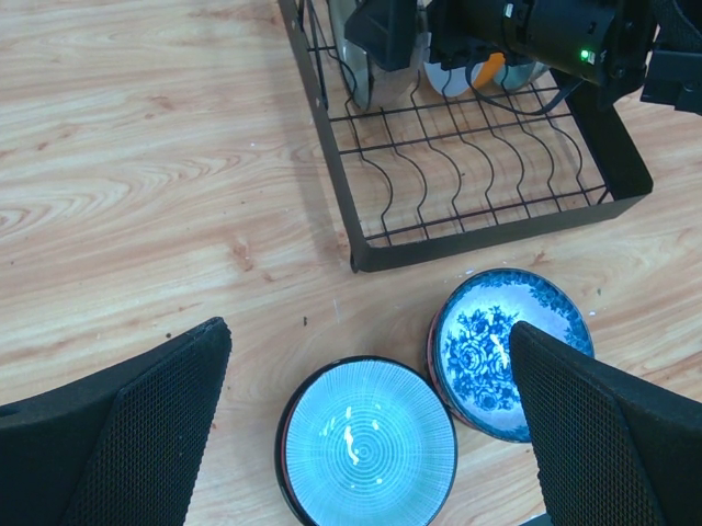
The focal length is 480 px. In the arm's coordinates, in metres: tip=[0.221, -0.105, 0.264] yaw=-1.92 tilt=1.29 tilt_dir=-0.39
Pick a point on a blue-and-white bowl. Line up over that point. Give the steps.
Blue-and-white bowl: pixel (506, 296)
Going straight down, the gripper lands at: (331, 403)
Error right in the picture ~ 0.129 m
Error up in the picture ~ 0.083 m
Picture right, in the arm's axes = (cos(yaw), sin(yaw)) = (cos(-1.92), sin(-1.92)) = (-0.342, -0.940)
Picture up, in the arm's axes = (-sin(yaw), cos(yaw)) = (0.940, -0.342)
Move = error right * picture right + error up * picture up = 0.129 * (-0.342, -0.940) + 0.083 * (0.940, -0.342) = (0.034, -0.150) m
Target = tip + move = (0.221, -0.105) + (0.034, -0.150) = (0.255, -0.255) m
Distance to move = sqrt(0.034**2 + (-0.150)**2) = 0.154 m
Lined up already (within 0.02 m)? 0.154 >= 0.02, so no
